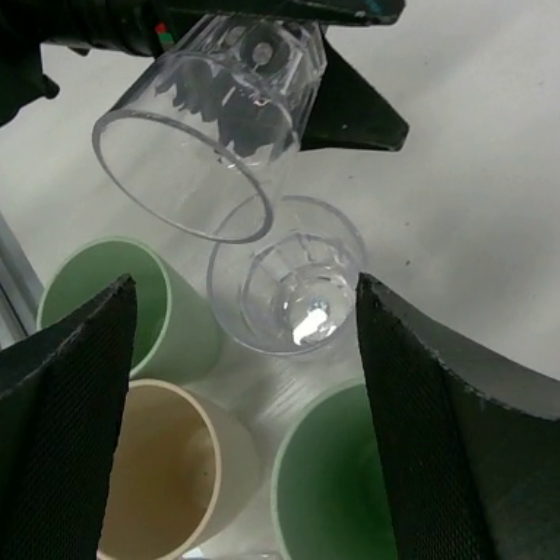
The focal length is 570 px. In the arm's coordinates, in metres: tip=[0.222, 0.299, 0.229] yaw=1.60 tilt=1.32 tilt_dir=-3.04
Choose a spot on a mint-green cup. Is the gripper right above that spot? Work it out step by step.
Mint-green cup: pixel (177, 339)
Spot straight below the gripper: (352, 396)
Gap right in the image ≈ -0.075 m
Gap up in the image ≈ 0.019 m
Image right, in the arm's axes = (cos(yaw), sin(yaw)) = (cos(1.60), sin(1.60)) = (-0.029, 1.000)
Image up, in the arm's axes = (-sin(yaw), cos(yaw)) = (-1.000, -0.029)
Move = gap right × image right + gap up × image up = -0.075 × (-0.029, 1.000) + 0.019 × (-1.000, -0.029) = (-0.017, -0.076) m
Target = tip + move = (0.222, 0.299) + (-0.017, -0.076) = (0.205, 0.223) m
Length of the move = √((-0.017)² + (-0.076)²) = 0.078 m
Lined up (within 0.02 m)? 0.078 ≥ 0.02, so no
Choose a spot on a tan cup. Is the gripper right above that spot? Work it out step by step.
Tan cup: pixel (187, 468)
Spot straight below the gripper: (352, 396)
Gap right in the image ≈ -0.102 m
Gap up in the image ≈ -0.039 m
Image right, in the arm's axes = (cos(yaw), sin(yaw)) = (cos(1.60), sin(1.60)) = (-0.029, 1.000)
Image up, in the arm's axes = (-sin(yaw), cos(yaw)) = (-1.000, -0.029)
Move = gap right × image right + gap up × image up = -0.102 × (-0.029, 1.000) + (-0.039) × (-1.000, -0.029) = (0.042, -0.101) m
Target = tip + move = (0.222, 0.299) + (0.042, -0.101) = (0.264, 0.198) m
Length of the move = √(0.042² + (-0.101)²) = 0.109 m
Lined up (within 0.02 m)? 0.109 ≥ 0.02, so no
